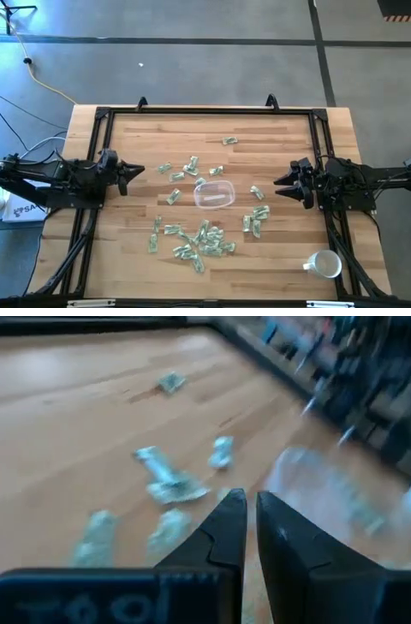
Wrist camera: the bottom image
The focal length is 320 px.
**Question:** How far the fingers are from the sachets at (164, 474)? (Unit: mm)
**Answer:** 221 millimeters

